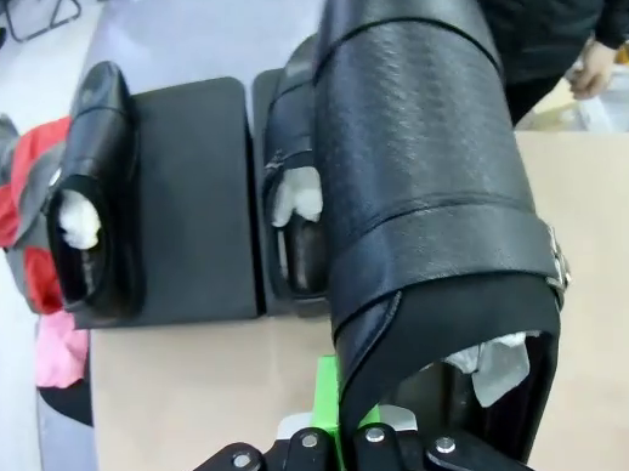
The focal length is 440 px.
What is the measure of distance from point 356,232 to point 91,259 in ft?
1.173

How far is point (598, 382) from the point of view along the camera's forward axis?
42.2 centimetres

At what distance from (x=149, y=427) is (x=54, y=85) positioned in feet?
6.698

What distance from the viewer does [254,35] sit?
1801mm

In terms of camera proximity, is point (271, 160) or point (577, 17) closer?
point (271, 160)

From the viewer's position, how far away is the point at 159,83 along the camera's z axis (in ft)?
5.784

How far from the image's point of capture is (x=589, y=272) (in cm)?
46.5

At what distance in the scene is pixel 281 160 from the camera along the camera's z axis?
1.135 ft

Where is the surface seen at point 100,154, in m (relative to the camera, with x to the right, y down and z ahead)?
(-0.200, -0.077, 0.375)

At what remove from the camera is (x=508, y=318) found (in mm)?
100

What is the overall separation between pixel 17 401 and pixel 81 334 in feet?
2.815

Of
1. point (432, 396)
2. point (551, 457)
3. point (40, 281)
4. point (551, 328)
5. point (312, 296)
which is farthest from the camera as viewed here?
point (40, 281)

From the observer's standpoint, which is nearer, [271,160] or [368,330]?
[368,330]

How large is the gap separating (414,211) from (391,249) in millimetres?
12

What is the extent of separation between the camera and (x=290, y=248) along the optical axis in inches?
15.17

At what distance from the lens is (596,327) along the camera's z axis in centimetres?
44.3

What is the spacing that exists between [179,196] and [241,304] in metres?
0.127

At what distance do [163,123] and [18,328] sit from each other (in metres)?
1.528

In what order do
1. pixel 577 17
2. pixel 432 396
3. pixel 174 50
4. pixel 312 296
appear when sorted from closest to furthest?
pixel 432 396
pixel 312 296
pixel 577 17
pixel 174 50

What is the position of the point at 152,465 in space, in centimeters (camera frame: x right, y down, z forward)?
(-19.2, 26.2, 44.0)

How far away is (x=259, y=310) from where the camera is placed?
429mm

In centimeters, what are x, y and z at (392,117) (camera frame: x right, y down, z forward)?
(2.2, -3.4, 12.3)

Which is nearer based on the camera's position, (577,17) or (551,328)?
(551,328)
